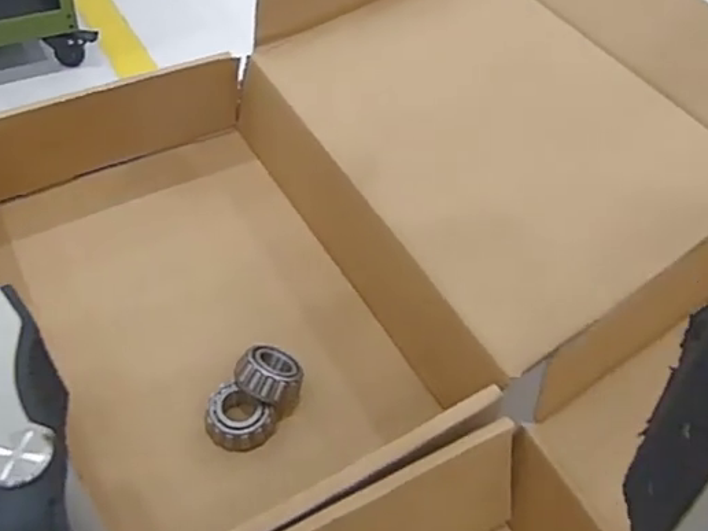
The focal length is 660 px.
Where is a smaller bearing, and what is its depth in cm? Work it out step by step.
Position in the image: (242, 420)
Edges: (209, 402), (265, 439)
Span in the image = sqrt((265 - 209)**2 + (439 - 402)**2) = 67 px
Actual span ~ 3.6 cm
Depth = focal length * actual span / span in the image = 660 * 3.6 / 67 = 35.5 cm
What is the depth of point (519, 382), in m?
0.313
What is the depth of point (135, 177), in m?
0.476
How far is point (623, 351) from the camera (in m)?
0.286
